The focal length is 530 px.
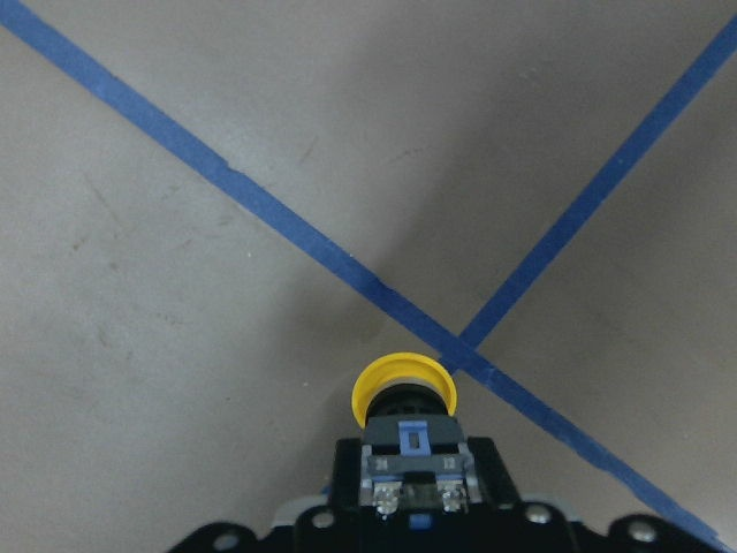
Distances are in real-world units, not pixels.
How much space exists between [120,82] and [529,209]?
17.0 centimetres

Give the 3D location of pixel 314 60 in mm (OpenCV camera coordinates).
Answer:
(-22, -82, 204)

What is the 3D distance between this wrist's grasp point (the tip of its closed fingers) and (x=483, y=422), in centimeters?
10.4

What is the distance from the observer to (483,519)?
119 millimetres

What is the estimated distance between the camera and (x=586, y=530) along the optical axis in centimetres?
11.6

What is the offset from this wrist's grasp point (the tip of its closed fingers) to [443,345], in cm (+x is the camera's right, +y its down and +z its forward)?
(2.0, -2.7, 8.2)

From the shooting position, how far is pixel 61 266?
21.7 centimetres

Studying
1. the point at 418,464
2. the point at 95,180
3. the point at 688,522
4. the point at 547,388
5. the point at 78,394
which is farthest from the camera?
the point at 688,522

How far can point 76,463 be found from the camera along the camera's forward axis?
24.2 cm

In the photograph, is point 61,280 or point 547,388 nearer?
point 61,280

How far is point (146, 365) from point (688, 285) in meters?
0.247

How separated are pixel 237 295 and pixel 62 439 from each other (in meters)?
0.105

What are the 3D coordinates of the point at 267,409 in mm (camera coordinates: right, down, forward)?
(-48, 61, 244)

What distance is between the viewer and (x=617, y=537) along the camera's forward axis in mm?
104

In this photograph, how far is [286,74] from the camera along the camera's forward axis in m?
0.204

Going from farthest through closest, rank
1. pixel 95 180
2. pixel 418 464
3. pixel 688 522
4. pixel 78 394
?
pixel 688 522
pixel 78 394
pixel 95 180
pixel 418 464

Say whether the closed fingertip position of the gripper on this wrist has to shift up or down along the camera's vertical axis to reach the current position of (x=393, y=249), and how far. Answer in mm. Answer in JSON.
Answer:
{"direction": "up", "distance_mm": 70}

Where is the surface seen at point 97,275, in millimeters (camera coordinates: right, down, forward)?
(-114, 0, 219)

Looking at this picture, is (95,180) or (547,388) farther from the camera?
(547,388)

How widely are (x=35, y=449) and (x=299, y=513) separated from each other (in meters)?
0.186

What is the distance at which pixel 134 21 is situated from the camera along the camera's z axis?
194 mm

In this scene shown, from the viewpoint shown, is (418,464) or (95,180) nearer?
(418,464)

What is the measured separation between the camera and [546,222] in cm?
23.1

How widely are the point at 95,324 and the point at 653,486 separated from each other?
0.283 meters

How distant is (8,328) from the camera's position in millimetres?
222

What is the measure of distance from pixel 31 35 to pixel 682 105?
0.256 metres

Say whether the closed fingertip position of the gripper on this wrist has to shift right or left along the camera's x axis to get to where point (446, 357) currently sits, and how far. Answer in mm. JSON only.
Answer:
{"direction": "right", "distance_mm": 22}
